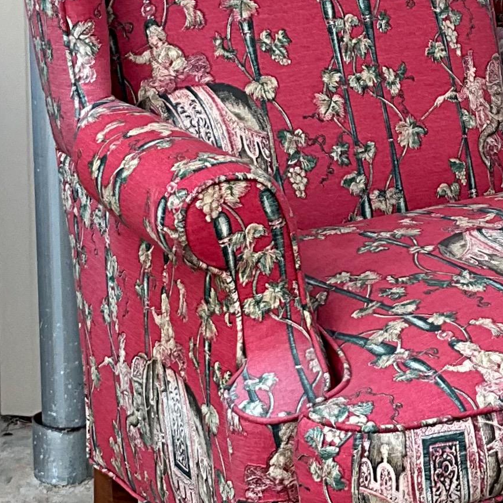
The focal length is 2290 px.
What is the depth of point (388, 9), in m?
2.365
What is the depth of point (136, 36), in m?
2.203
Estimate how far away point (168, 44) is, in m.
2.217
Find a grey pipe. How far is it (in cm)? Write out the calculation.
Position in the image: (53, 316)
Edges: (31, 56), (66, 483)
Size in pixels = √((66 - 31)² + (483 - 56)²) = 428 px
True size ≈ 52.9 cm
Depth = focal length · true size / size in pixels = 2290 · 52.9 / 428 = 283.0 cm
